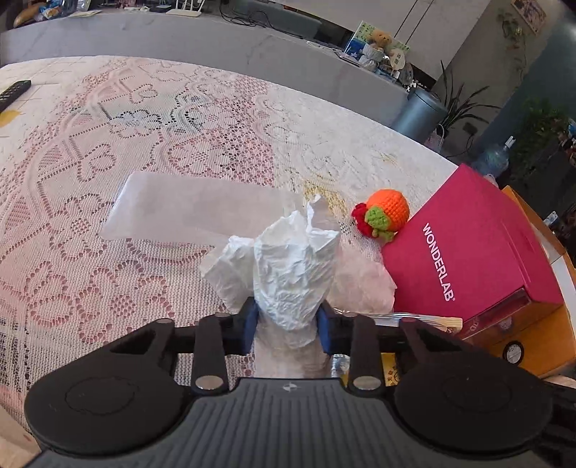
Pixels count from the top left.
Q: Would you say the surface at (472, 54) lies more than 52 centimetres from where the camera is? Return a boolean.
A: true
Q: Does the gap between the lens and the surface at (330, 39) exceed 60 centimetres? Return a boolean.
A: true
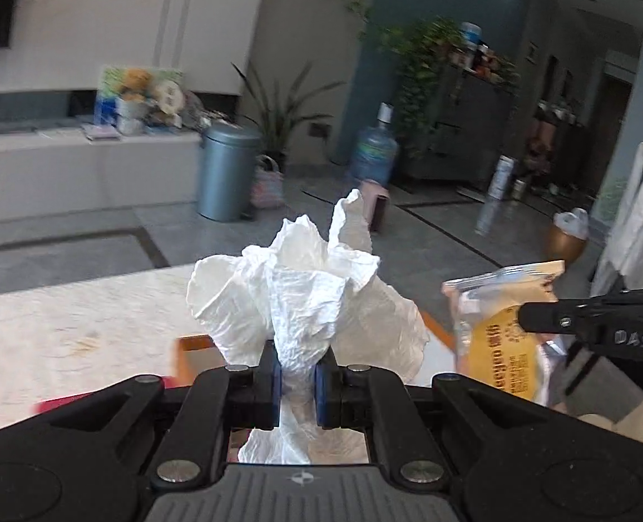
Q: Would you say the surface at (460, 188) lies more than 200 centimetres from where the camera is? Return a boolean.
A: true
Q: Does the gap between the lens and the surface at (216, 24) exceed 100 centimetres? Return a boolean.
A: true
